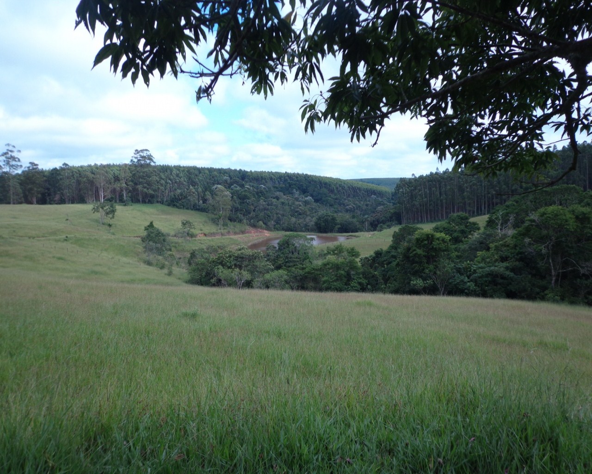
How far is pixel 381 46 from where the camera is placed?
7.09ft

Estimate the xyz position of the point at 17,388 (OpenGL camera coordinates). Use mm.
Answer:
(-2502, -1360, -2998)

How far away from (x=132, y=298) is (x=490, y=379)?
9720 mm

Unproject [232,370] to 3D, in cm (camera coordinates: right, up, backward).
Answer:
(-69, -145, -362)

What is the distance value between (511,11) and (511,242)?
2312 centimetres

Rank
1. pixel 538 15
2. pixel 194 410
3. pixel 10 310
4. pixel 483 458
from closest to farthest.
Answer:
pixel 483 458
pixel 194 410
pixel 538 15
pixel 10 310

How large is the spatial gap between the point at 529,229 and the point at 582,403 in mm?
21776

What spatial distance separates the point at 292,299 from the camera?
12.0m

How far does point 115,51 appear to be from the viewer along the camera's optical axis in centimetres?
213

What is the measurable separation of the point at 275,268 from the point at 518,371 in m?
30.9

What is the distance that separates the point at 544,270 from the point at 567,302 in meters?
3.33

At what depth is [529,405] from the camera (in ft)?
7.11

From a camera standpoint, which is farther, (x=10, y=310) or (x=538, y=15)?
(x=10, y=310)

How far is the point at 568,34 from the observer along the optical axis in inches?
115

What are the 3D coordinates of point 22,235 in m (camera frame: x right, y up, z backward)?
(-34.05, 0.14, -41.62)

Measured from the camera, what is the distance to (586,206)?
75.2 feet

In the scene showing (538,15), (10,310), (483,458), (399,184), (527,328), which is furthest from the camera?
(399,184)

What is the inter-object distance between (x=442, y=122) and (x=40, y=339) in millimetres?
5912

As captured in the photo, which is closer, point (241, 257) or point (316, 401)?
point (316, 401)

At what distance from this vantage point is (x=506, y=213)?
3023 centimetres

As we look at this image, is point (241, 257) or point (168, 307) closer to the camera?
point (168, 307)

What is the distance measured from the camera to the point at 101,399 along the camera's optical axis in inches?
98.3

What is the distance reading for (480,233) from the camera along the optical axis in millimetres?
29672
